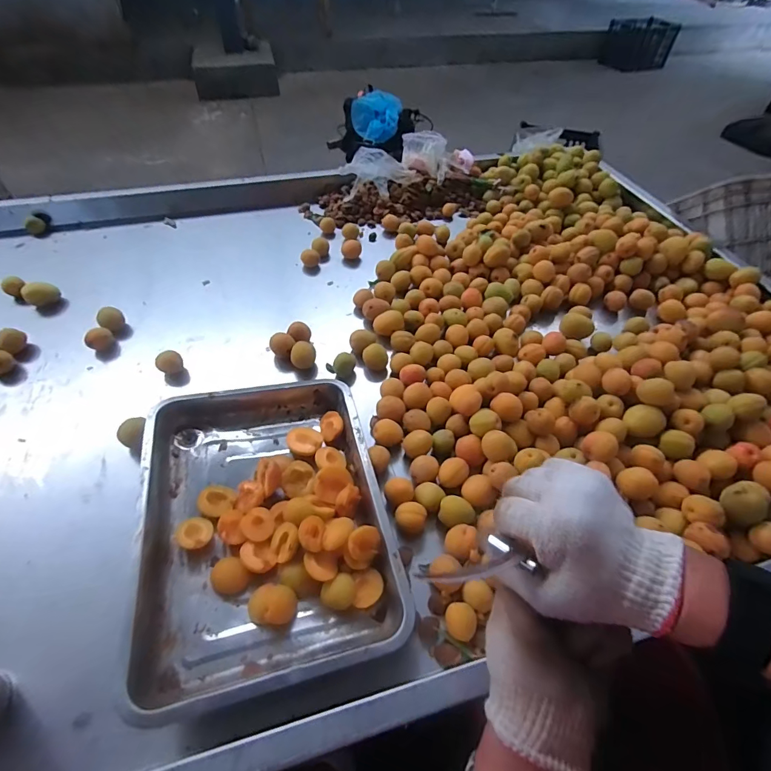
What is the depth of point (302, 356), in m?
0.648
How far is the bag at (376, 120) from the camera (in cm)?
145.2
